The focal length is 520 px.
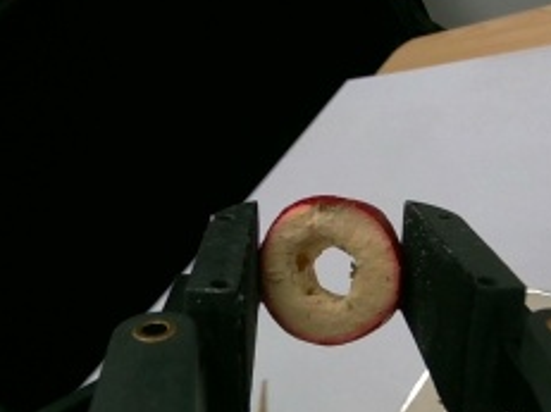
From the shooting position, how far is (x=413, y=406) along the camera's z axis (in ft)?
0.77

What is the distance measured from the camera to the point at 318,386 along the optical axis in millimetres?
304

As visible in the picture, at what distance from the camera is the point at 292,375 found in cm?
32.5

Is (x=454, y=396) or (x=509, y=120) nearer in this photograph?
(x=454, y=396)

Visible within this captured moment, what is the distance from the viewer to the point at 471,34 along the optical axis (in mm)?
523

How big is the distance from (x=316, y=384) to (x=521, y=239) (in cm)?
14.4

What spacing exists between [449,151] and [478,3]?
125.8 cm

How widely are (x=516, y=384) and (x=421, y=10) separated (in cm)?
148.1

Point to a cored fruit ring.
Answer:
[332,270]

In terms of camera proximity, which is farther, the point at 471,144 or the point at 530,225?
the point at 471,144

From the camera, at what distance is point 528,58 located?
401 millimetres

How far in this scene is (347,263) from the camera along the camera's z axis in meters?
0.37

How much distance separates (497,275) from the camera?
2.76 inches

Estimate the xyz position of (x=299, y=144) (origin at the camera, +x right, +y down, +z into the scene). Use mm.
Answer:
(27, -68, 573)

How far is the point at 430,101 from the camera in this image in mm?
453

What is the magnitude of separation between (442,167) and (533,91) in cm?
8.4

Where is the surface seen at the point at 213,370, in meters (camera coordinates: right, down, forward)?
(-0.009, 0.024, 0.074)

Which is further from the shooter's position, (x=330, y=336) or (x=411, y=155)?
(x=411, y=155)
